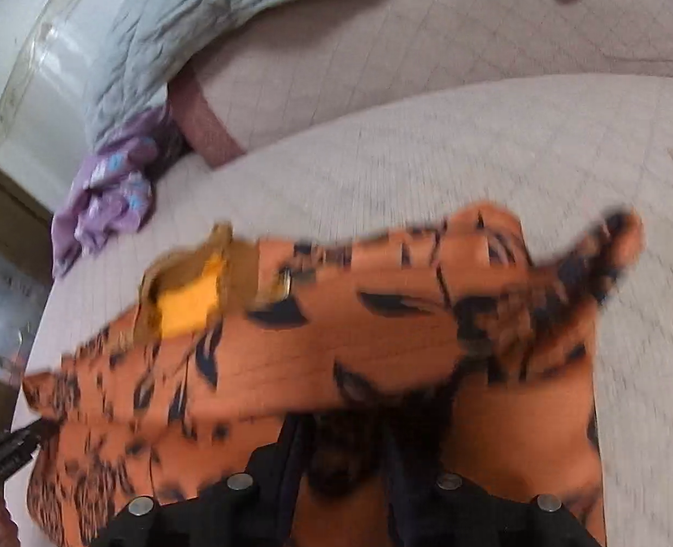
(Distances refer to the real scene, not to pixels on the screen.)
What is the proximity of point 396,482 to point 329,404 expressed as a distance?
0.05 metres

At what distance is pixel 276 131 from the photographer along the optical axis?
0.39 meters

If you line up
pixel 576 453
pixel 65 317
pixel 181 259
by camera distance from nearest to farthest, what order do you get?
pixel 576 453
pixel 181 259
pixel 65 317

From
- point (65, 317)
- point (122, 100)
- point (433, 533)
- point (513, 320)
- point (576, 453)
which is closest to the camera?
point (433, 533)

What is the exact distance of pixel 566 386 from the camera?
9.8 centimetres

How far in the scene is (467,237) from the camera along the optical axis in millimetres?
146

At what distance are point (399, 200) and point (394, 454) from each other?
0.16m

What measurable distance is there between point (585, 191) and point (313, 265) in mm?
166

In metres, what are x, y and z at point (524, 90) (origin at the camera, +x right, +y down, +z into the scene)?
(0.167, -0.176, 0.237)

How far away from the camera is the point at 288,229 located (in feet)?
0.80

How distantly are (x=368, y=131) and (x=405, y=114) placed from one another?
0.128 ft

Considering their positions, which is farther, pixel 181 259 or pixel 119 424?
pixel 181 259

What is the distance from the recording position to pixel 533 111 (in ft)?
0.70

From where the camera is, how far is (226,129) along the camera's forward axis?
39.4 centimetres

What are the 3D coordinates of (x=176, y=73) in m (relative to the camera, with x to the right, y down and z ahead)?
(-0.189, -0.251, 0.318)

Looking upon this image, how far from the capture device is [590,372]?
97mm

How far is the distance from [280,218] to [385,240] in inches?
4.42

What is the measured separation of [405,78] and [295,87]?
122 mm

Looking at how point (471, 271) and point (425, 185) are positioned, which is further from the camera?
point (425, 185)

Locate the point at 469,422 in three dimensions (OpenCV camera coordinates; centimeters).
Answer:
(4.9, 5.3, 10.6)

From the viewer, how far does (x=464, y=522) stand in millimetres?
55

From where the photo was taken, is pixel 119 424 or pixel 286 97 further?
pixel 286 97

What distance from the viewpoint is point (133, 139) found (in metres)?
0.39
